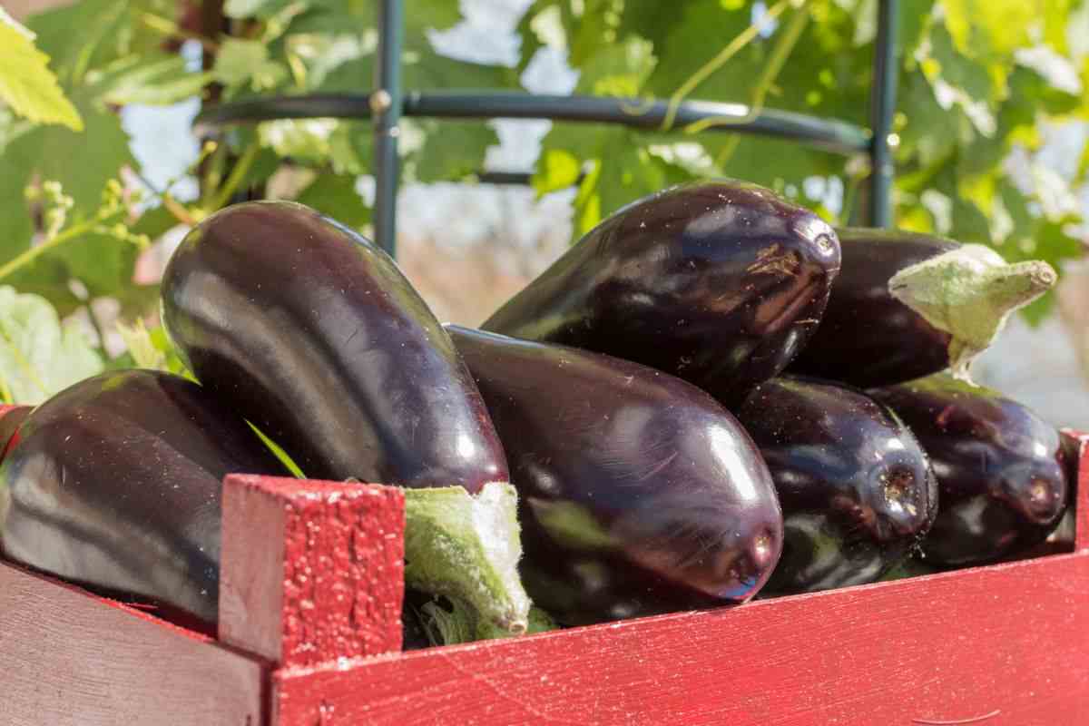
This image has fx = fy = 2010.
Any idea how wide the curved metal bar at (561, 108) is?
1.3cm.

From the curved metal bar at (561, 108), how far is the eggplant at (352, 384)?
44.9cm.

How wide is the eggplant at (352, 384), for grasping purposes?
7.6cm.

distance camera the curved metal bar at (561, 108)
117.1cm.

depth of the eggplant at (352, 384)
75.8cm.

